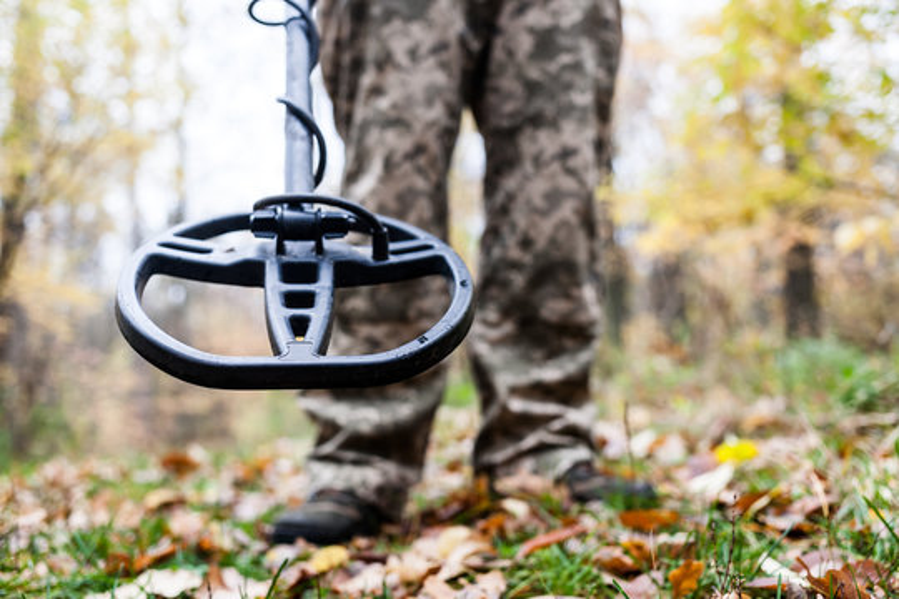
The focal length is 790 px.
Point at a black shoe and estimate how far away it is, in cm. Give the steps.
Position in the image: (328, 519)
Endpoints: (272, 531), (380, 513)
Apparent span = sqrt((380 - 272)^2 + (531 - 513)^2) = 109 px
True span: about 18.2 cm
Depth = focal length * true span / apparent span = 790 * 18.2 / 109 = 131.9 cm
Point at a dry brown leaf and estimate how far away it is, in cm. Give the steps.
Position in the image: (550, 539)
Endpoints: (515, 554), (585, 526)
Apparent span = sqrt((585 - 515)^2 + (554 - 526)^2) = 75 px
True span: about 10.7 cm
Depth = focal length * true span / apparent span = 790 * 10.7 / 75 = 112.7 cm
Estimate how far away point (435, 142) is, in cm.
152.4
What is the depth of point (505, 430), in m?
1.631
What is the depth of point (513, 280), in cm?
166.3
